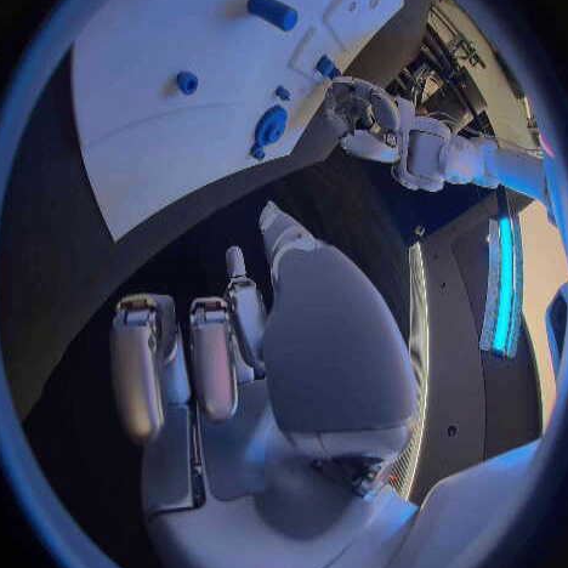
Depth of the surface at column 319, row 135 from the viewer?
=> The surface at column 319, row 135 sits about 410 millimeters away.
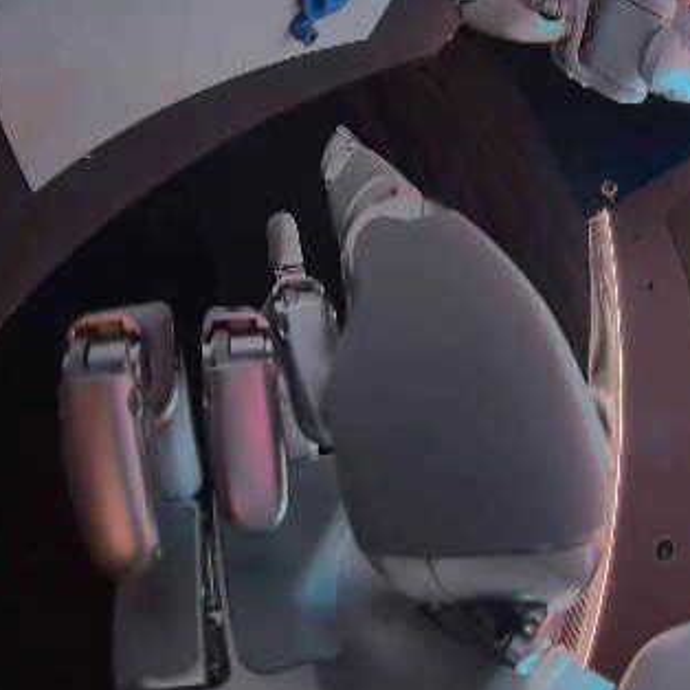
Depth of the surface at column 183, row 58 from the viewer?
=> The surface at column 183, row 58 sits about 145 millimeters away.
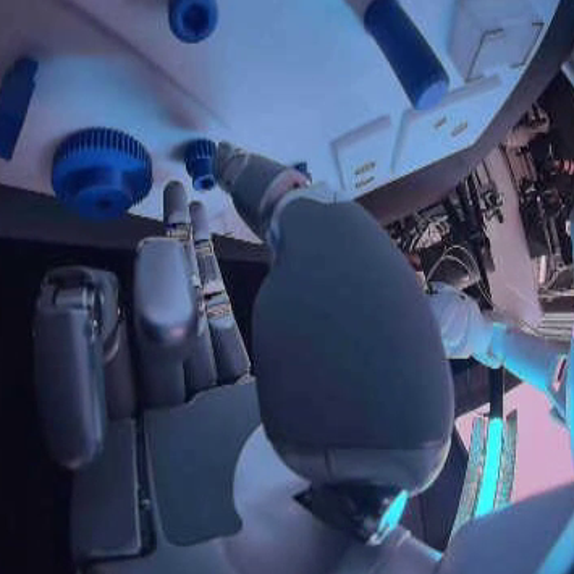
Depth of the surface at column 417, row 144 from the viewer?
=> The surface at column 417, row 144 sits about 193 millimeters away.
